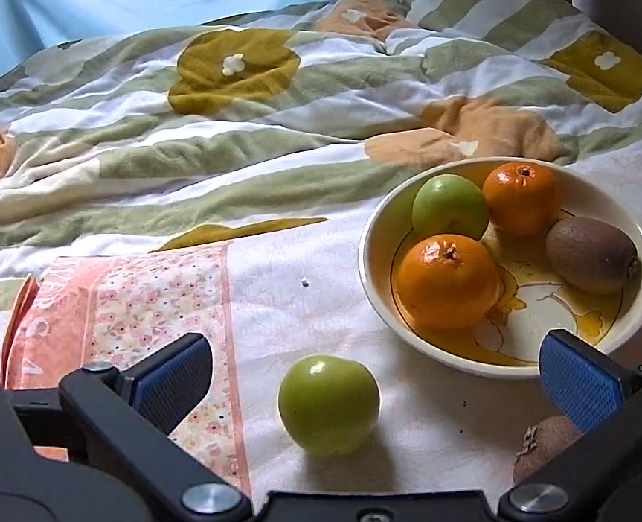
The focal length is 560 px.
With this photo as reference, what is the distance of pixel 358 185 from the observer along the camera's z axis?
2.412 ft

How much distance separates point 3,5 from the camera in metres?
1.294

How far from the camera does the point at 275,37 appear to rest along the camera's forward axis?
3.217 feet

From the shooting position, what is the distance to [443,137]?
80.3 centimetres

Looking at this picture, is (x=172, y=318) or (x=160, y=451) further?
(x=172, y=318)

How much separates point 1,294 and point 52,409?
0.767 meters

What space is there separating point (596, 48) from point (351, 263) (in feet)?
2.629

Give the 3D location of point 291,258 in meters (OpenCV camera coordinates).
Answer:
(-0.022, -0.002, 0.418)

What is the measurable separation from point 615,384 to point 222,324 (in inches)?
12.34

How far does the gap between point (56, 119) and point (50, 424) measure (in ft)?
3.468

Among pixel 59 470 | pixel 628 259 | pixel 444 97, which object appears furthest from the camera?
pixel 444 97

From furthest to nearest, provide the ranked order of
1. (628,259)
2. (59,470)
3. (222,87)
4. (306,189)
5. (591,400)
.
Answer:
(222,87), (306,189), (628,259), (591,400), (59,470)

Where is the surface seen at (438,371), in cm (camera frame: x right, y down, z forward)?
(7.0, 6.8, 32.9)

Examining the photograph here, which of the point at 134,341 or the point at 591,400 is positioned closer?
the point at 591,400

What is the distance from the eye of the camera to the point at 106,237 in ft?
2.544

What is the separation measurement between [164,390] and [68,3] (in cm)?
158.1

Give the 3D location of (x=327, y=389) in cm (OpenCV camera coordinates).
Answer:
(0.3, 6.6, 28.1)

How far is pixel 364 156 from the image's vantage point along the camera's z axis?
2.522 feet

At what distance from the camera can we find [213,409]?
33.4 centimetres

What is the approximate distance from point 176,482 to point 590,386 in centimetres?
8.6

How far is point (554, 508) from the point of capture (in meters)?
0.059

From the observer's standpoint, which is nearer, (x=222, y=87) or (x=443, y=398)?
(x=443, y=398)

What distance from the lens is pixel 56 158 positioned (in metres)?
0.904
